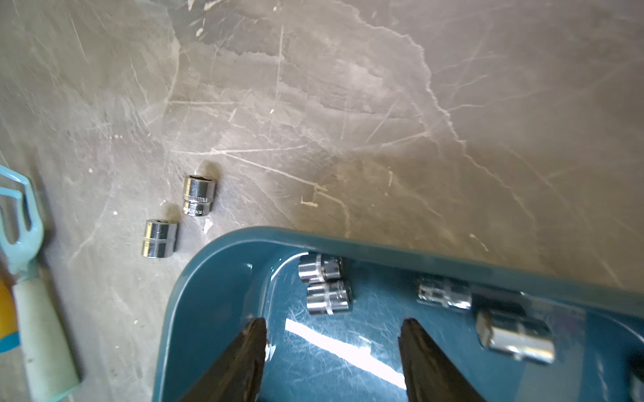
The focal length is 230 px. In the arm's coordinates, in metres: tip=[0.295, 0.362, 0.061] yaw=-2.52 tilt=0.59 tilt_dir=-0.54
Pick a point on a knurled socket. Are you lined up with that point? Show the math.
Knurled socket: pixel (199, 194)
Going straight down, the gripper lands at: (343, 300)
Gap right in the image ≈ -0.104 m
Gap up in the image ≈ 0.060 m
Image right, in the arm's axes = (cos(yaw), sin(yaw)) = (cos(-2.52), sin(-2.52)) = (-0.813, -0.582)
Image up, in the arm's axes = (-sin(yaw), cos(yaw)) = (0.582, -0.813)
Move = gap right * image right + gap up * image up = -0.104 * (-0.813, -0.582) + 0.060 * (0.582, -0.813) = (0.119, 0.012) m
Goal = tip + move = (0.295, 0.362) + (0.119, 0.012) = (0.414, 0.374) m
Length of the move = sqrt(0.119^2 + 0.012^2) = 0.120 m
Lined up (within 0.02 m)? 0.120 >= 0.02, so no
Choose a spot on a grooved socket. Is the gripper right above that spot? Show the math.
Grooved socket: pixel (159, 238)
Going straight down, the gripper lands at: (343, 300)
Gap right in the image ≈ -0.140 m
Gap up in the image ≈ 0.030 m
Image right, in the arm's axes = (cos(yaw), sin(yaw)) = (cos(-2.52), sin(-2.52)) = (-0.813, -0.582)
Image up, in the arm's axes = (-sin(yaw), cos(yaw)) = (0.582, -0.813)
Move = gap right * image right + gap up * image up = -0.140 * (-0.813, -0.582) + 0.030 * (0.582, -0.813) = (0.131, 0.057) m
Goal = tip + move = (0.295, 0.362) + (0.131, 0.057) = (0.426, 0.419) m
Length of the move = sqrt(0.131^2 + 0.057^2) = 0.143 m
Lined up (within 0.02 m)? 0.143 >= 0.02, so no
